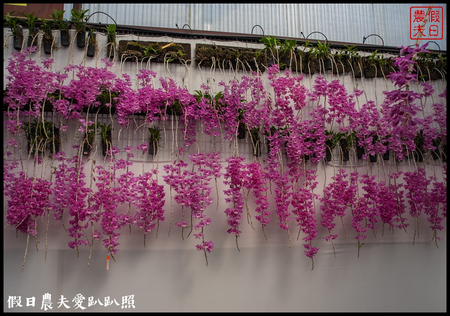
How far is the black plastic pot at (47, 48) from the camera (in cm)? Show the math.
Edges: (47, 40), (47, 54)
Actual size: about 10.4 cm
Size in the image = 54 - 40 = 14 px
Focal length: about 300 px
Distance from the camera = focal length * actual size / size in the image = 300 * 10.4 / 14 = 222.9 cm
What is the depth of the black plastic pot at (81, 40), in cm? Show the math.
Edges: (81, 31), (81, 48)
Actual size: about 12.6 cm
Size in the image = 48 - 31 = 17 px
Distance from the camera = focal length * actual size / size in the image = 300 * 12.6 / 17 = 222.4 cm
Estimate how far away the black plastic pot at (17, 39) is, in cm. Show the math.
Edges: (17, 24), (17, 50)
Actual size: about 18.7 cm
Size in the image = 50 - 24 = 26 px
Distance from the camera = focal length * actual size / size in the image = 300 * 18.7 / 26 = 215.8 cm
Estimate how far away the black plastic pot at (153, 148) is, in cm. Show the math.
Edges: (153, 141), (153, 155)
Actual size: about 9.9 cm
Size in the image = 155 - 141 = 14 px
Distance from the camera = focal length * actual size / size in the image = 300 * 9.9 / 14 = 212.1 cm
